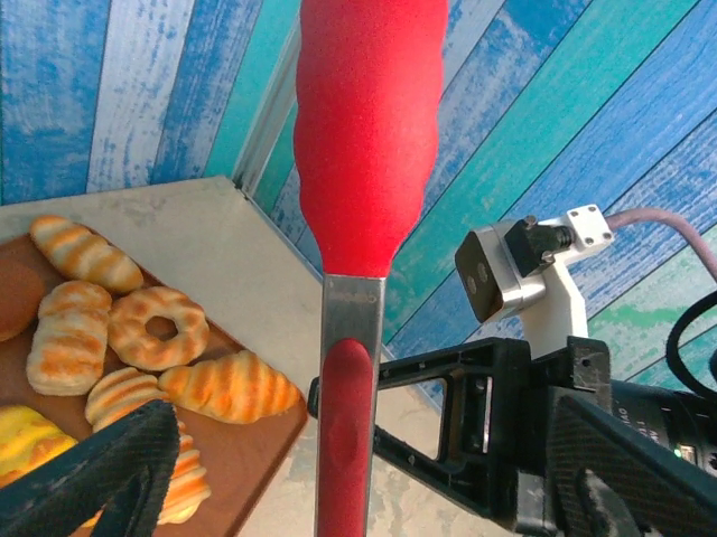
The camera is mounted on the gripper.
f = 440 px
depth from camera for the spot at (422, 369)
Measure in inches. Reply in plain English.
In this image, the depth of the spot at (422, 369) is roughly 7.1 in.
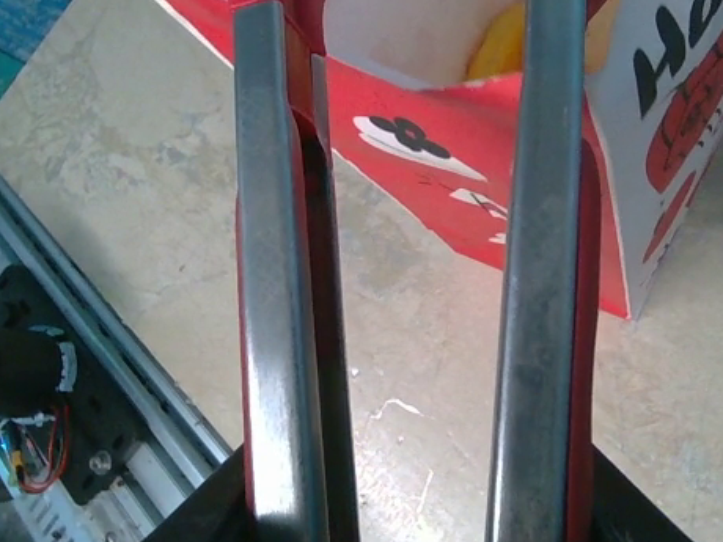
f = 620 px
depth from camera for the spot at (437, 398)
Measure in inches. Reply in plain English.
In this image, the depth of the spot at (437, 398) is roughly 13.9 in.
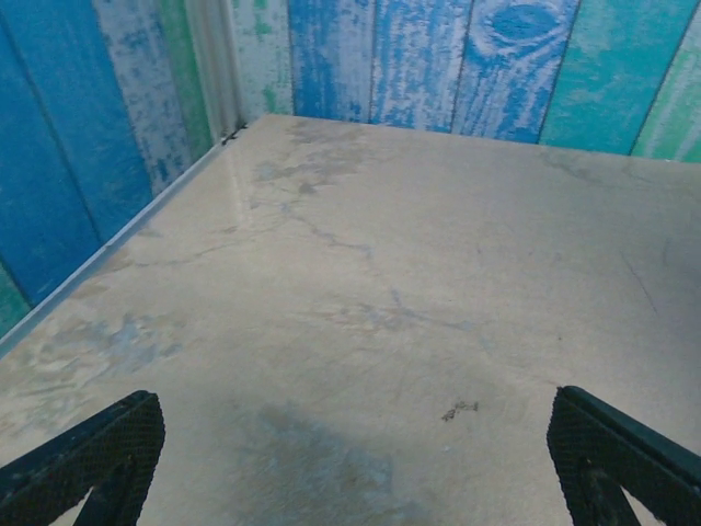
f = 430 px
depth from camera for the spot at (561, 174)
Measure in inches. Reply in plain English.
In this image, the depth of the spot at (561, 174) is roughly 16.0 in.
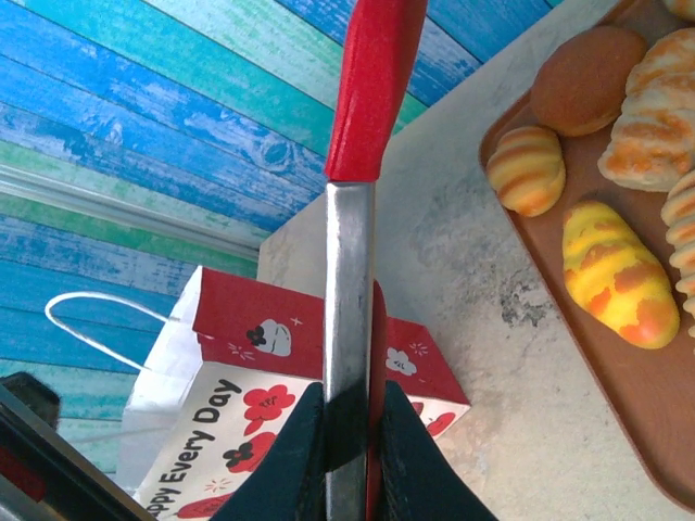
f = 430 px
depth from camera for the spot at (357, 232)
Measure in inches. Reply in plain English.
In this image, the depth of the spot at (357, 232) is roughly 2.8 in.
